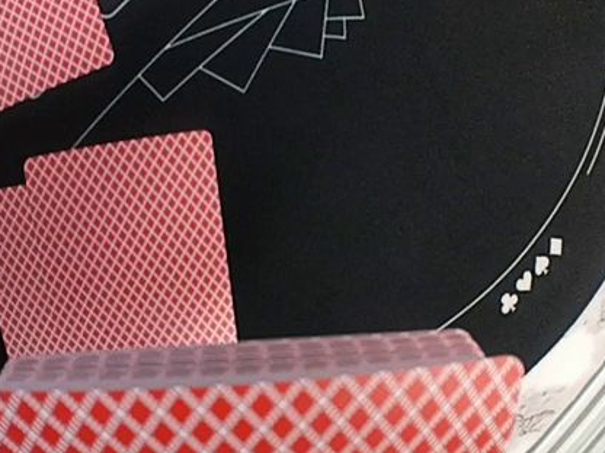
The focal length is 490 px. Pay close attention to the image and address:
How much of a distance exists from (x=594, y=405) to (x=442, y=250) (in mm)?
144

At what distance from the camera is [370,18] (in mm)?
159

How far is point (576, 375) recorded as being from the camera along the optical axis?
0.214 meters

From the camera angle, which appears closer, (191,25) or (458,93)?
(191,25)

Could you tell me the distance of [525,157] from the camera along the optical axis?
0.597ft

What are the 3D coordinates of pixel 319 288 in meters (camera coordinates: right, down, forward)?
(0.006, 0.022, 0.172)

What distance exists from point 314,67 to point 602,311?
17.9 centimetres

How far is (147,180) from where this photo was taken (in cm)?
15.2

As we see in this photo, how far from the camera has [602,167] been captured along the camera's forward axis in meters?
0.192

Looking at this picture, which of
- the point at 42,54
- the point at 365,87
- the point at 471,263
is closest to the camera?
the point at 42,54

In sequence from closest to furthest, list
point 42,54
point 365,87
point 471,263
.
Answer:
point 42,54
point 365,87
point 471,263

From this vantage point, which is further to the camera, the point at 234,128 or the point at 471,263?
the point at 471,263

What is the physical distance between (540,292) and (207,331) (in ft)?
0.459

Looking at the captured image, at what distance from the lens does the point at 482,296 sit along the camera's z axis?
0.188 m

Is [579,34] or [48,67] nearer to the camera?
[48,67]

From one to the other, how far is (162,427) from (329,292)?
13.4 centimetres

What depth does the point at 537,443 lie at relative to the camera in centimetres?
21.8

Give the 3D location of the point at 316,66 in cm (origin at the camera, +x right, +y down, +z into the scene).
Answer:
(0.5, -5.3, 15.8)

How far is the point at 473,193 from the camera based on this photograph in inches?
7.06

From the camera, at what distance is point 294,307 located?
0.171 meters

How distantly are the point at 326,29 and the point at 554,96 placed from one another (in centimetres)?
9.9

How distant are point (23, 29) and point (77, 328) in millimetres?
104

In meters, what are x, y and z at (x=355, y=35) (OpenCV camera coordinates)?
(0.019, -0.065, 0.159)
